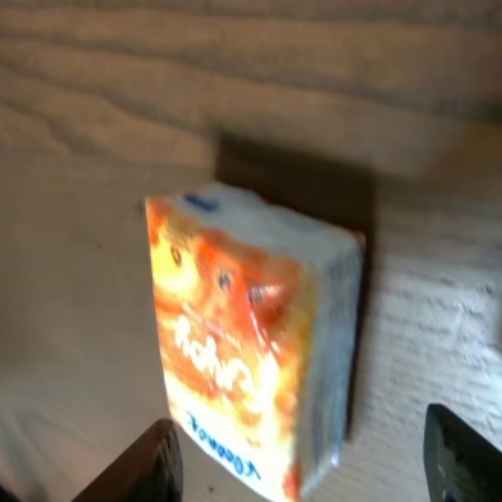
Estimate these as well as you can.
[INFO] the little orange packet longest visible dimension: 71 millimeters
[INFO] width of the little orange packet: 50 millimeters
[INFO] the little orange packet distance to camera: 103 millimeters
